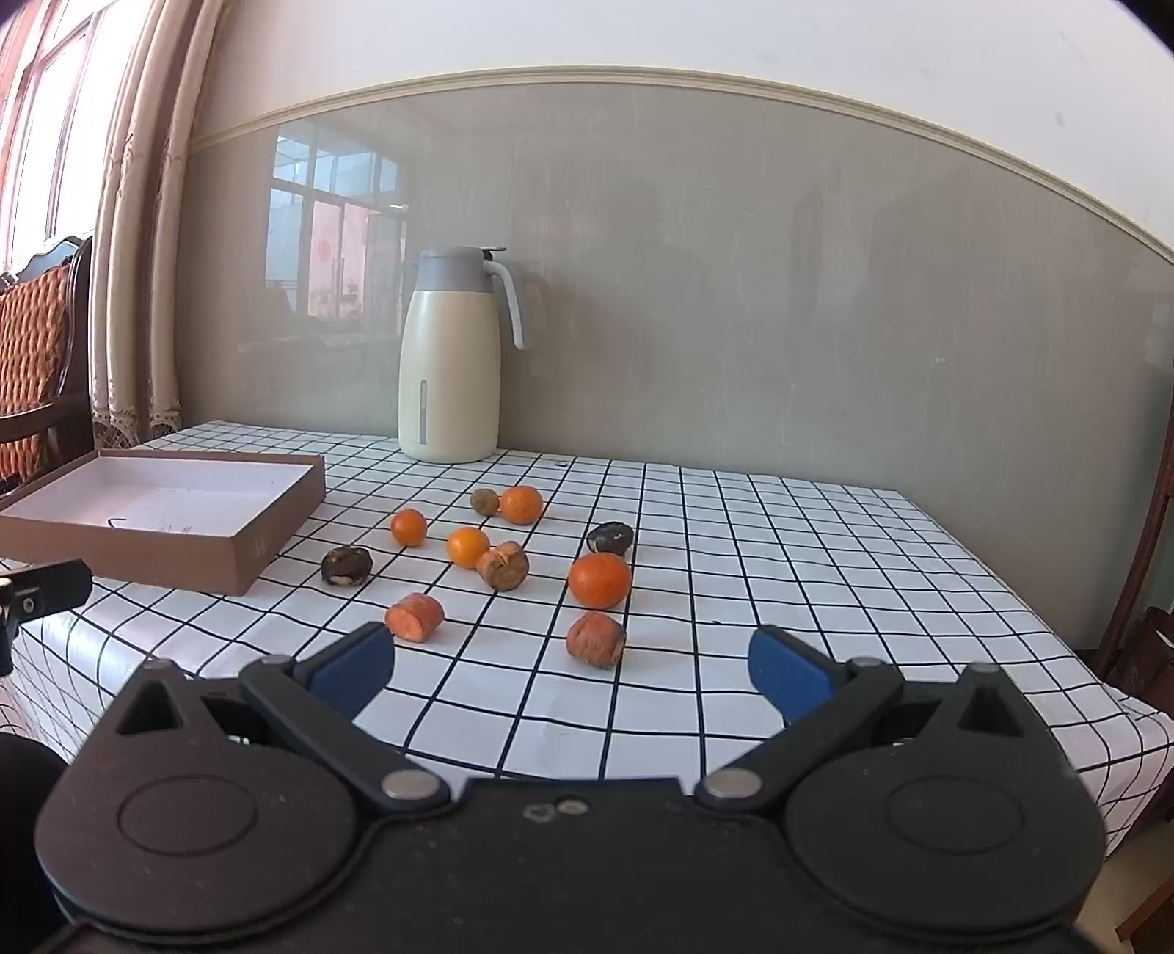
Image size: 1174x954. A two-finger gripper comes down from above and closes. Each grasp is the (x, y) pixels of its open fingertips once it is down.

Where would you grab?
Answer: [[561, 636], [635, 663]]

